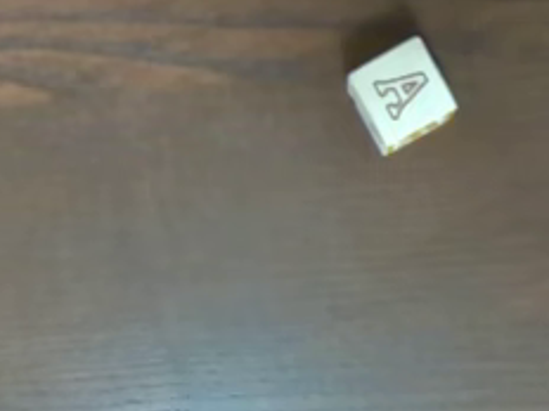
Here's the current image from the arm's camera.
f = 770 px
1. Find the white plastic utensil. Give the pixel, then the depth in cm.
white plastic utensil not found
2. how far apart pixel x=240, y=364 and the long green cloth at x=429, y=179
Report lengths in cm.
not visible
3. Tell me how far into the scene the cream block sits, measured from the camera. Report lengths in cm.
28.3 centimeters
